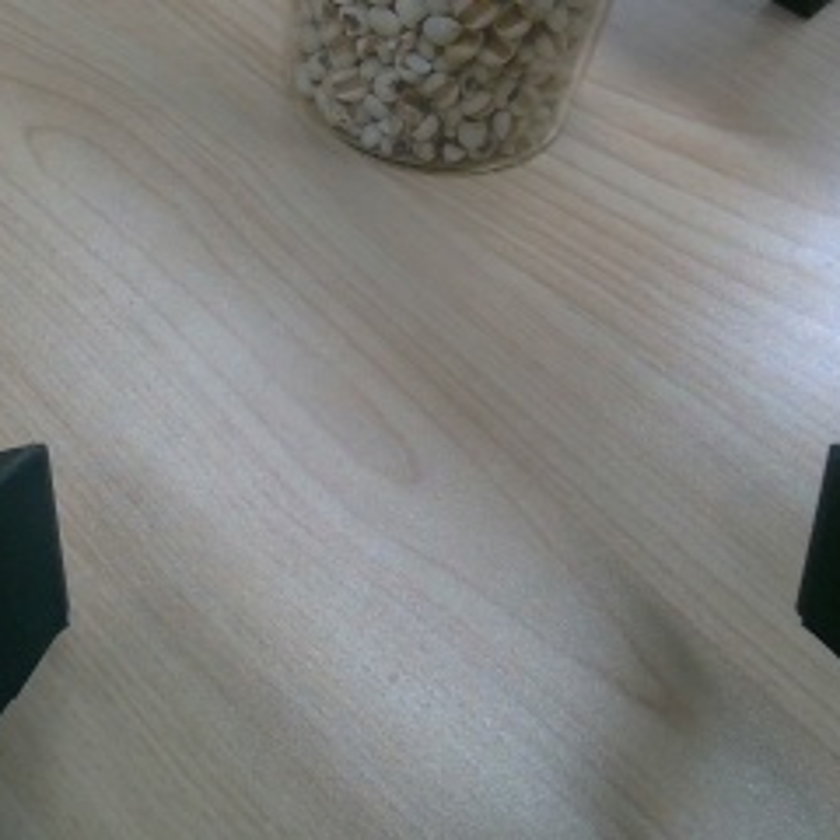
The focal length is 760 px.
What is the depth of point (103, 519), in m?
0.112
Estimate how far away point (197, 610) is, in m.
0.107
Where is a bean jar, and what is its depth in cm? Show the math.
Location: (439, 78)
Edge pixels: (295, 85), (575, 85)
Apparent span = 575 − 295 = 280 px
Physical span ≈ 5.7 cm
Depth = focal length × physical span ÷ apparent span = 760 × 5.7 ÷ 280 = 15.5 cm
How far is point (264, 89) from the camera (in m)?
0.168
